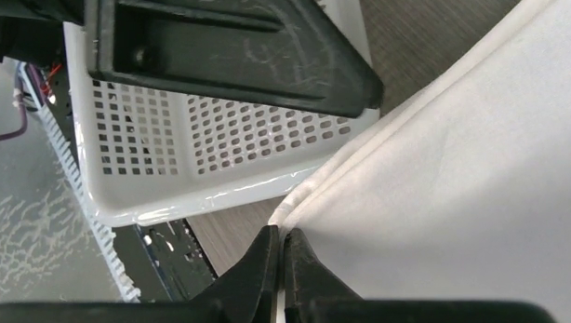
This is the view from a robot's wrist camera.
Depth to point (424, 241), please.
Options: 81 mm | 141 mm | 245 mm
141 mm
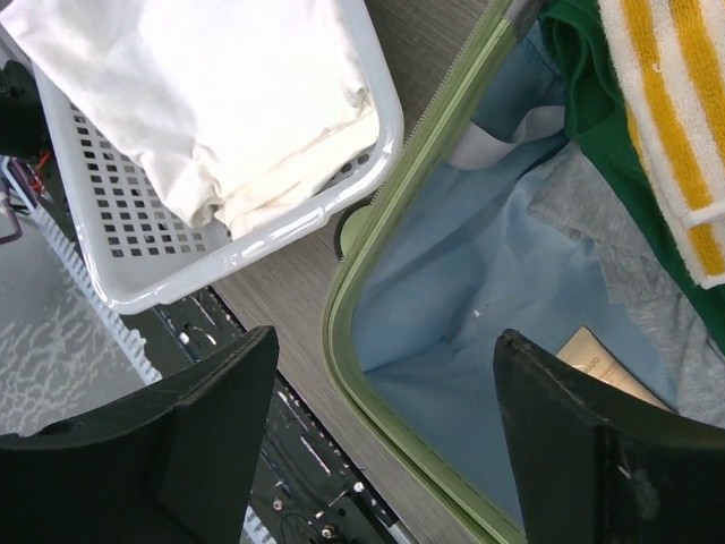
Depth to point (212, 169), please.
Options: 900 mm | 1960 mm | 413 mm | 189 mm
413 mm
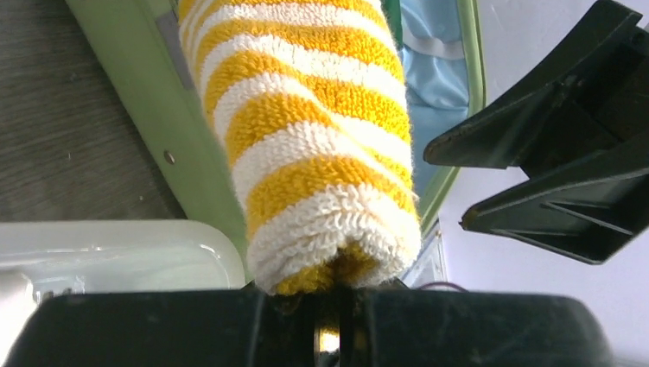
Depth to point (456, 25), please.
Options: 258 mm | 143 mm | 466 mm | 841 mm
466 mm
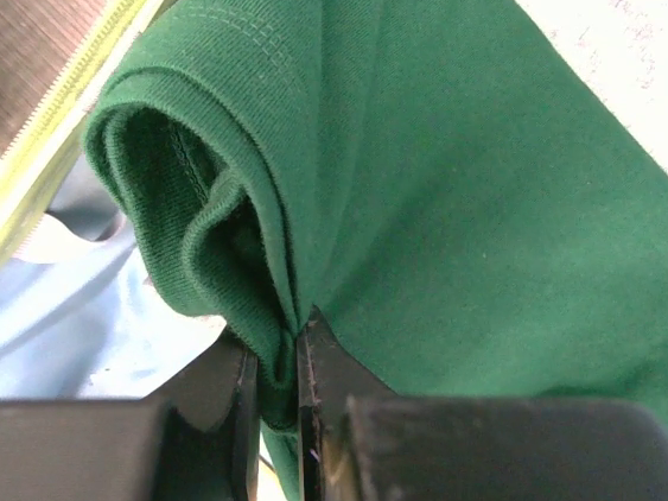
Depth to point (559, 169), please.
Options: 119 mm | 66 mm | 213 mm | 382 mm
213 mm
